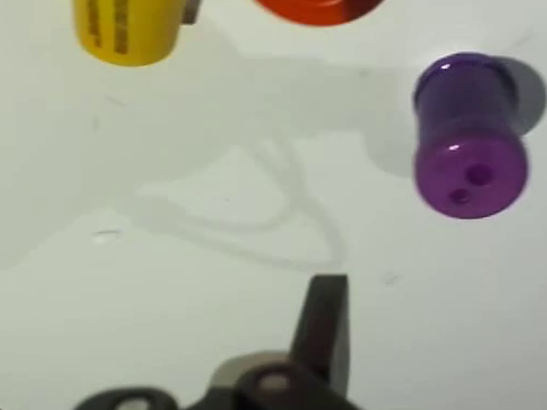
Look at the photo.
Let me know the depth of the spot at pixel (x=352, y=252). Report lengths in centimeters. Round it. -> 42 centimeters.
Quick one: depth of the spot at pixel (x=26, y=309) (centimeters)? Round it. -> 48 centimeters.
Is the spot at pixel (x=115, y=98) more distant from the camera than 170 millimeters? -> Yes.
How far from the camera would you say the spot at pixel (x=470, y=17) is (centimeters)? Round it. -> 31 centimeters.
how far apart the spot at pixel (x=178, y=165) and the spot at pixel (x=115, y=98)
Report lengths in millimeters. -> 44 millimeters.
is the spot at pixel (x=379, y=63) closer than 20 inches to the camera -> Yes.
